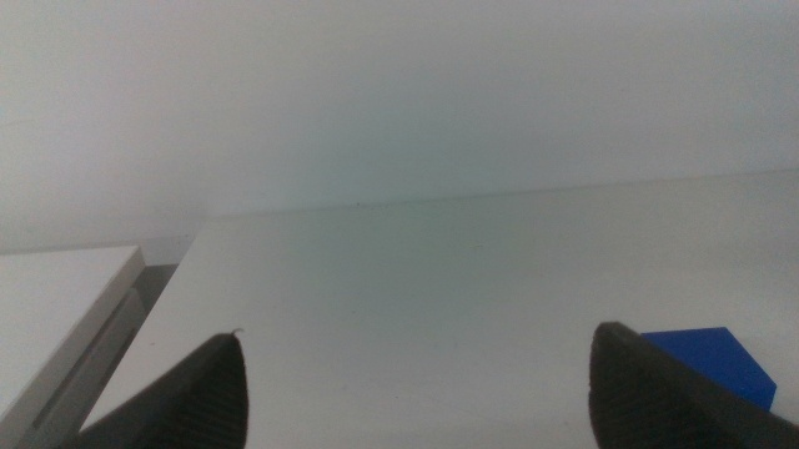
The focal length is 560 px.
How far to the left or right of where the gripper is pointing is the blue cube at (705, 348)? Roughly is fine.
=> 0.16 metres to the right
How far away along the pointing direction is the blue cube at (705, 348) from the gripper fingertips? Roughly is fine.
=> 0.16 metres
